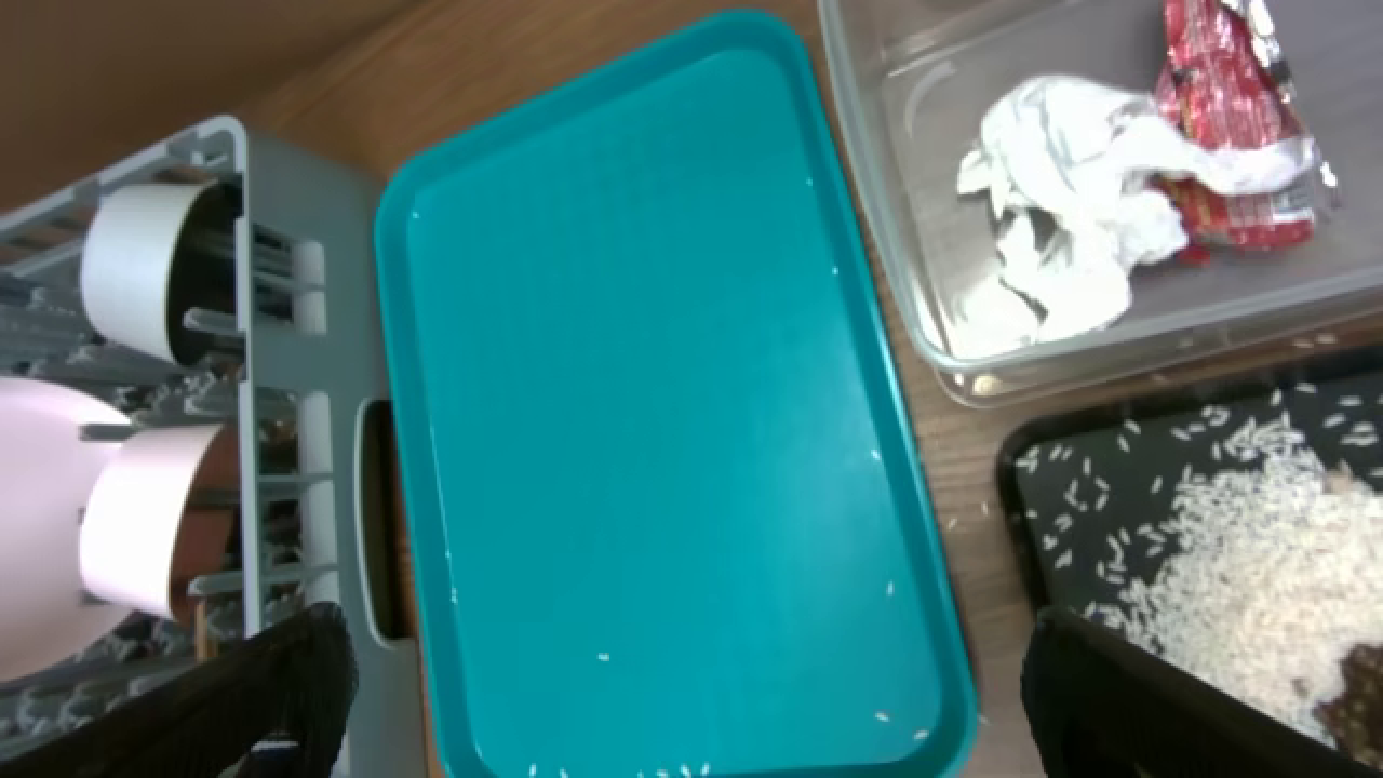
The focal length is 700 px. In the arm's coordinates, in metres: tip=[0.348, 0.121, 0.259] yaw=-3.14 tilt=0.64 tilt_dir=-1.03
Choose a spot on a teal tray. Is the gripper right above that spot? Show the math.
Teal tray: pixel (683, 593)
Where the gripper would land: (883, 512)
Gap right in the image ~ -0.105 m
Gap up in the image ~ -0.046 m
Image right, in the arm's axes = (cos(yaw), sin(yaw)) = (cos(-3.14), sin(-3.14)) = (-1.000, -0.002)
Image up, in the arm's axes = (-sin(yaw), cos(yaw)) = (0.002, -1.000)
Move = gap right * image right + gap up * image up = -0.105 * (-1.000, -0.002) + (-0.046) * (0.002, -1.000) = (0.105, 0.046) m
New position = tip + move = (0.348, 0.121) + (0.105, 0.046) = (0.453, 0.167) m
Length of the move = sqrt(0.105**2 + 0.046**2) = 0.115 m
Lined up (within 0.02 m)? 0.115 >= 0.02, so no
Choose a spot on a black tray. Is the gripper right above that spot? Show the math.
Black tray: pixel (1343, 374)
Where the gripper would land: (883, 512)
Gap right in the image ~ 0.180 m
Gap up in the image ~ 0.060 m
Image right, in the arm's axes = (cos(yaw), sin(yaw)) = (cos(-3.14), sin(-3.14)) = (-1.000, -0.002)
Image up, in the arm's axes = (-sin(yaw), cos(yaw)) = (0.002, -1.000)
Move = gap right * image right + gap up * image up = 0.180 * (-1.000, -0.002) + 0.060 * (0.002, -1.000) = (-0.180, -0.060) m
New position = tip + move = (0.348, 0.121) + (-0.180, -0.060) = (0.168, 0.061) m
Length of the move = sqrt((-0.180)**2 + (-0.060)**2) = 0.190 m
Lined up (within 0.02 m)? 0.190 >= 0.02, so no
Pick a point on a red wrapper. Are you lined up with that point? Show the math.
Red wrapper: pixel (1217, 94)
Where the gripper would land: (883, 512)
Gap right in the image ~ 0.138 m
Gap up in the image ~ 0.172 m
Image right, in the arm's axes = (cos(yaw), sin(yaw)) = (cos(-3.14), sin(-3.14)) = (-1.000, -0.002)
Image up, in the arm's axes = (-sin(yaw), cos(yaw)) = (0.002, -1.000)
Move = gap right * image right + gap up * image up = 0.138 * (-1.000, -0.002) + 0.172 * (0.002, -1.000) = (-0.138, -0.172) m
New position = tip + move = (0.348, 0.121) + (-0.138, -0.172) = (0.210, -0.051) m
Length of the move = sqrt((-0.138)**2 + (-0.172)**2) = 0.221 m
Lined up (within 0.02 m)? 0.221 >= 0.02, so no
